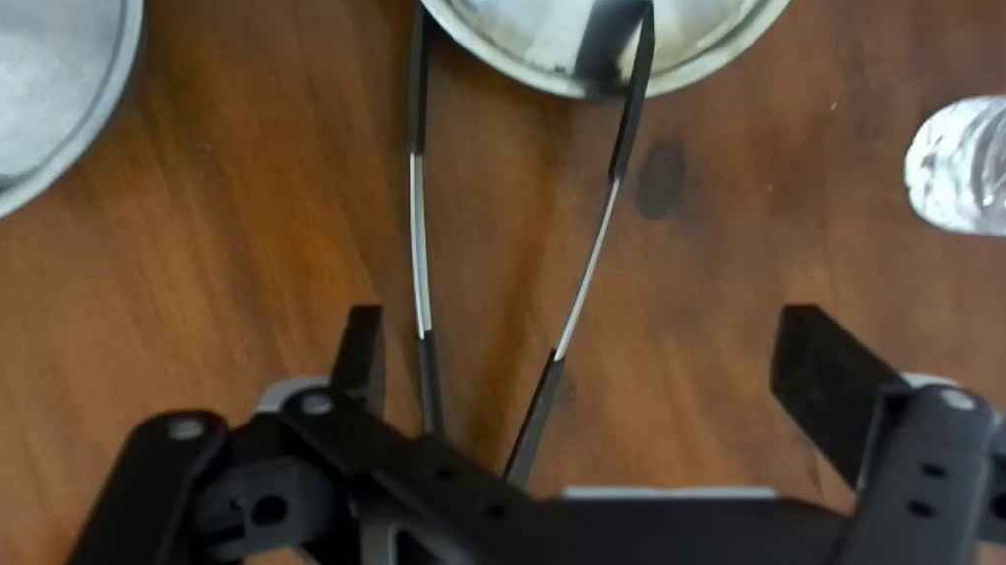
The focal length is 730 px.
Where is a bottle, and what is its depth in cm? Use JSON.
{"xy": [997, 166], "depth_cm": 30.5}
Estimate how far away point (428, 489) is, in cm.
8.8
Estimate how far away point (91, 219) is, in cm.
28.1
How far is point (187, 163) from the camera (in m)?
0.29
